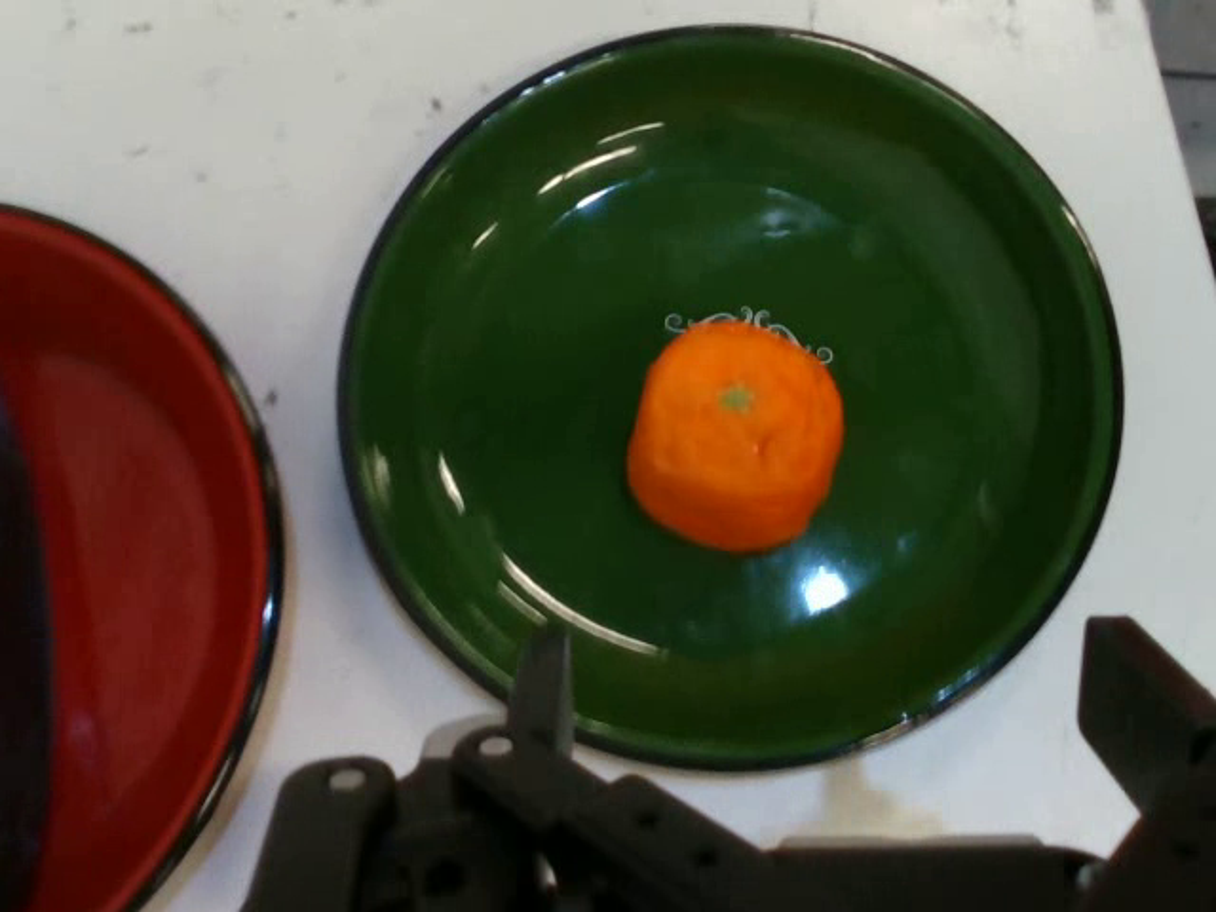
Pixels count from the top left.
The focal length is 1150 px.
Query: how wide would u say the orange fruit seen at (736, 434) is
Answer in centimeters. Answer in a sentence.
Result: For the orange fruit seen at (736, 434), the width is 5.7 cm.
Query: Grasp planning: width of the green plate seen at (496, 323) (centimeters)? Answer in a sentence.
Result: The width across the green plate seen at (496, 323) works out to 22.4 cm.
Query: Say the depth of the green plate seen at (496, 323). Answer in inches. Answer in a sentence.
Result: The z-distance from the camera to the green plate seen at (496, 323) is 14.7 in.
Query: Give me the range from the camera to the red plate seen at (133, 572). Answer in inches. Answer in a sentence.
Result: Seen from the camera, the red plate seen at (133, 572) lies at a depth of 14.1 in.
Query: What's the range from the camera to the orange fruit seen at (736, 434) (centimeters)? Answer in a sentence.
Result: The orange fruit seen at (736, 434) appears at a camera distance of 31.1 cm.
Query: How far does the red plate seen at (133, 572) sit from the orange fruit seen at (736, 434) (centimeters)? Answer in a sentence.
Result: distance from the orange fruit seen at (736, 434) to the red plate seen at (133, 572) is roughly 19.3 cm
